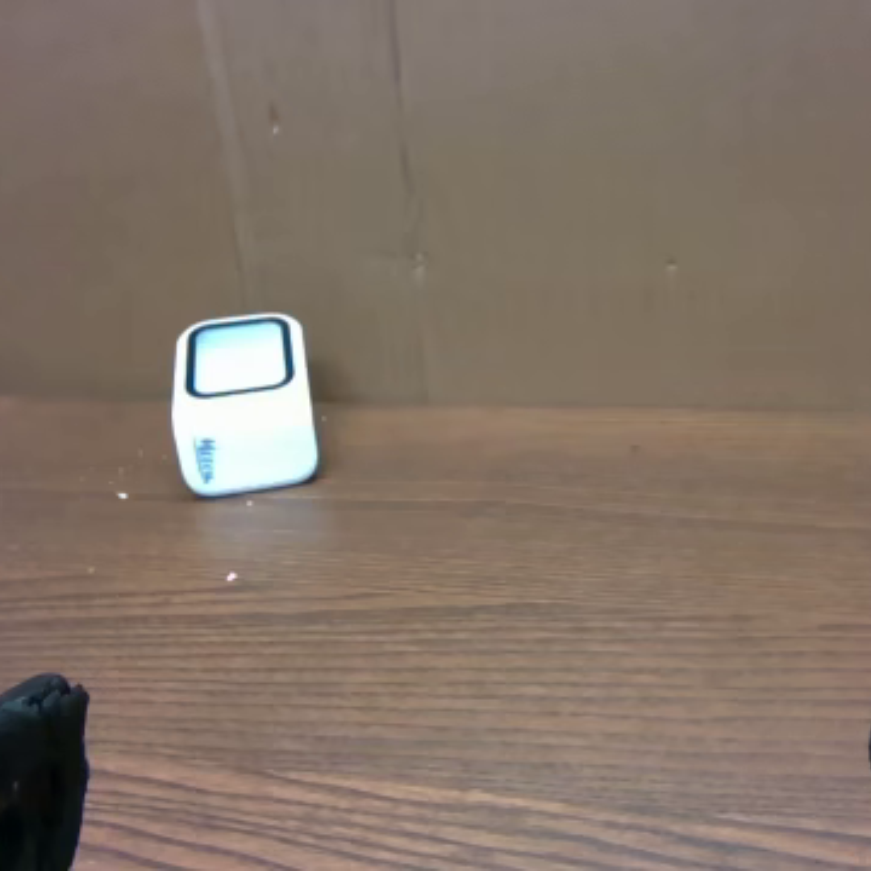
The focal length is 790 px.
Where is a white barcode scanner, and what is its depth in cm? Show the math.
Pixel: (245, 434)
Edges: (173, 414), (307, 394)
Apparent span = √((307 - 173)² + (414 - 394)²) = 135 px
Physical span ≈ 8.6 cm
Distance from the camera = focal length × physical span / apparent span = 790 × 8.6 / 135 = 50.3 cm
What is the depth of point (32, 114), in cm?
61.1
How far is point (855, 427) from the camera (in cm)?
57.6
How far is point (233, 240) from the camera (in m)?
0.63
